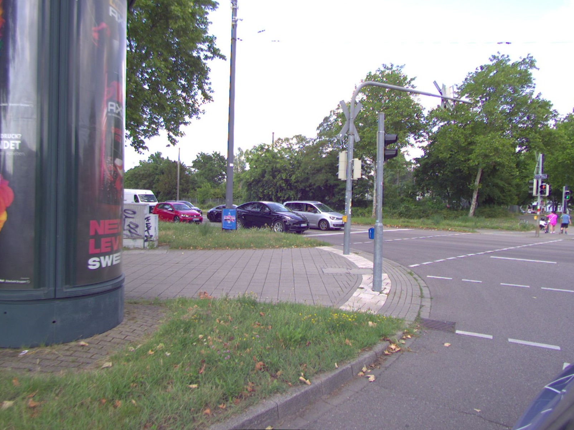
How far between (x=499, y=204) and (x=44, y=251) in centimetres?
4957

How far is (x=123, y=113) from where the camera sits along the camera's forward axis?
4406 millimetres

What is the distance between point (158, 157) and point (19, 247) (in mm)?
77818

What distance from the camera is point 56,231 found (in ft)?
11.6

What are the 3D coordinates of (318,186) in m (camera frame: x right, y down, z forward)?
(3.95, -3.44, 45.02)

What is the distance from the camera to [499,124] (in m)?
34.2

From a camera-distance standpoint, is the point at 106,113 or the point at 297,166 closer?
the point at 106,113

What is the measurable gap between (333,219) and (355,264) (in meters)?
10.7

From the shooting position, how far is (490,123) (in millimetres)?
33703

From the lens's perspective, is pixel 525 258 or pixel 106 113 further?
pixel 525 258

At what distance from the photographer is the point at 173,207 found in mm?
23196

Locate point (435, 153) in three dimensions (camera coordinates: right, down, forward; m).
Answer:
(14.58, -5.80, 35.79)

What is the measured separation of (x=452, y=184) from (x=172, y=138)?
3038cm

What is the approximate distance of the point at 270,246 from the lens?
12.4 metres

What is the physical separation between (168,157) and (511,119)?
6048cm

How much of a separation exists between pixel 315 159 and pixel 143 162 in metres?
51.8

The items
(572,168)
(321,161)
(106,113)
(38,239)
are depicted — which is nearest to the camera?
(38,239)

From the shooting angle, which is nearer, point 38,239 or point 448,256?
point 38,239

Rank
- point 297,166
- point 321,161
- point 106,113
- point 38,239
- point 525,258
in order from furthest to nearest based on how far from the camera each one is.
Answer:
point 297,166, point 321,161, point 525,258, point 106,113, point 38,239

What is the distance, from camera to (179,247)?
37.6 feet

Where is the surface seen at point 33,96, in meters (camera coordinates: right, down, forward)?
(-2.56, -1.15, 3.47)

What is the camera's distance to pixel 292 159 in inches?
1715

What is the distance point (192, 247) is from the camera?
11.6 metres
